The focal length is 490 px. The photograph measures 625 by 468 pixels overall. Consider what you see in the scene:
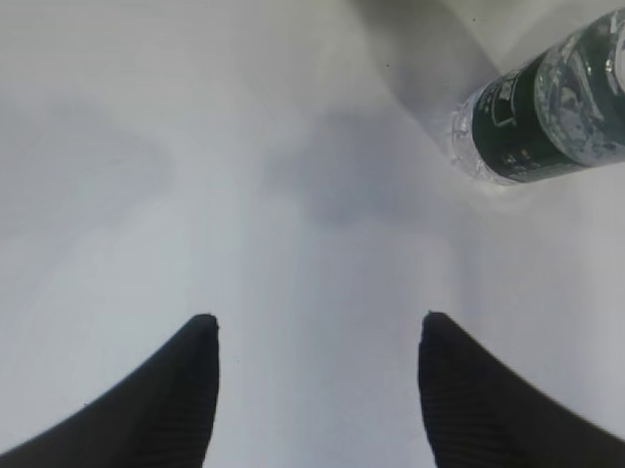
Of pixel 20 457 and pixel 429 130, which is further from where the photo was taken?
pixel 429 130

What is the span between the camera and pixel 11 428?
0.765 ft

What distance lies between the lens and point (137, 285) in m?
0.24

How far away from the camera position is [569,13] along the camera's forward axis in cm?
28.7

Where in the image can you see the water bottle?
(551, 107)

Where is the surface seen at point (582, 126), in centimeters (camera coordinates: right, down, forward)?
(10.0, -4.0, 18.2)

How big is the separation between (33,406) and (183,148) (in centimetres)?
14.2

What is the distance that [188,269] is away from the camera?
0.25 m

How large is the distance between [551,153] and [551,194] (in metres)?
0.09

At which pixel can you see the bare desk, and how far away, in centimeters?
(192, 146), 24.8 centimeters

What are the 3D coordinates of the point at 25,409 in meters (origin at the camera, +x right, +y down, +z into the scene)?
(-0.135, 0.083, 0.234)

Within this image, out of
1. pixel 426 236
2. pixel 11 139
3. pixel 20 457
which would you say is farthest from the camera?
pixel 426 236

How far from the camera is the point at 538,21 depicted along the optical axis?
28.4 cm

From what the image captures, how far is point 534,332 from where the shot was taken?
0.929 ft

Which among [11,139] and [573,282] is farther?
[573,282]

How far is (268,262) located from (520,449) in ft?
0.64

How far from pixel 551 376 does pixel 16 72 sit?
32.4cm

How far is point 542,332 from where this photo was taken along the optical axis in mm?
284

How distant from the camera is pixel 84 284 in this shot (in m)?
0.24
